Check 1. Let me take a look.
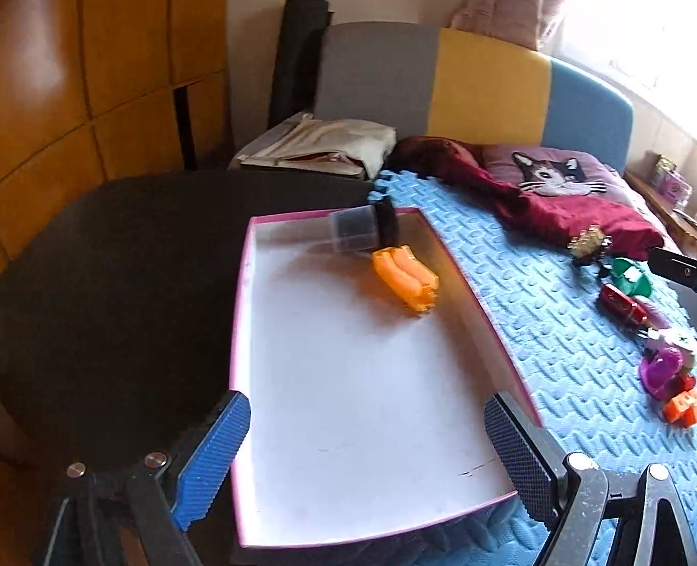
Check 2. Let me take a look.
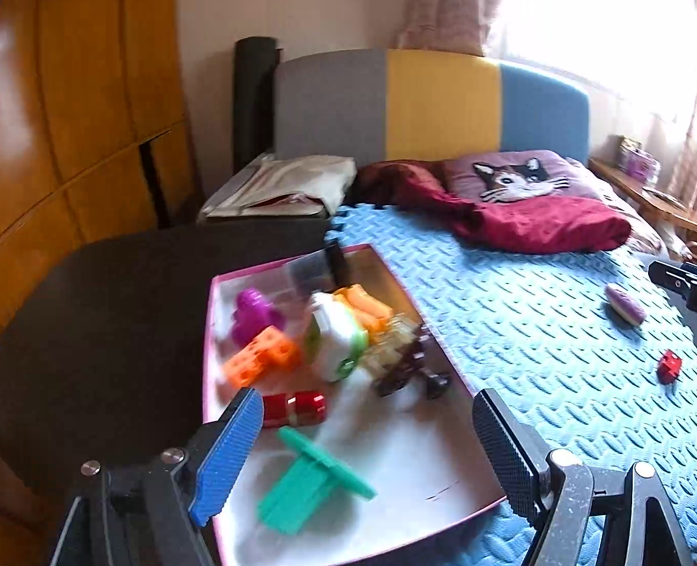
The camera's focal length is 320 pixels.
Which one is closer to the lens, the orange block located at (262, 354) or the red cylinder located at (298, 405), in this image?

red cylinder

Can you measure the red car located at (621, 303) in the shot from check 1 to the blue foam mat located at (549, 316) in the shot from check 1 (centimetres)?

11.8

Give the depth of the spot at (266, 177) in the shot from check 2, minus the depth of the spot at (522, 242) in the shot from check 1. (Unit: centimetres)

41.0

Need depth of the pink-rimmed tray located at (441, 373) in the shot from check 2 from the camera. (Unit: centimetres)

23.2

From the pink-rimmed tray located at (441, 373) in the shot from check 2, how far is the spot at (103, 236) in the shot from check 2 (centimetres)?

105.6

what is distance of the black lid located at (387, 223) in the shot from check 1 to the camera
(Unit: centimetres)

29.9

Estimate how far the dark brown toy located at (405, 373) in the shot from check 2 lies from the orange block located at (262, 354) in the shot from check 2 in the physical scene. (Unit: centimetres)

12.5

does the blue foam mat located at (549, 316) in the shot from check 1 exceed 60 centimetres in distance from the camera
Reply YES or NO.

NO

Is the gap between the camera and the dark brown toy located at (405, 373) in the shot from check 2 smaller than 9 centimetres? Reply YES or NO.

NO

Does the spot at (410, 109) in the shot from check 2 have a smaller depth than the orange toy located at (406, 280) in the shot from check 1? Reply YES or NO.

NO

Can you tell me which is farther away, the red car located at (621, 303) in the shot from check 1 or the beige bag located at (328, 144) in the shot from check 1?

beige bag

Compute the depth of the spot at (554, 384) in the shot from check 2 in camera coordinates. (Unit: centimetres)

23.6

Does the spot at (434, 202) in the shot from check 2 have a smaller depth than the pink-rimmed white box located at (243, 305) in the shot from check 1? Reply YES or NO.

NO

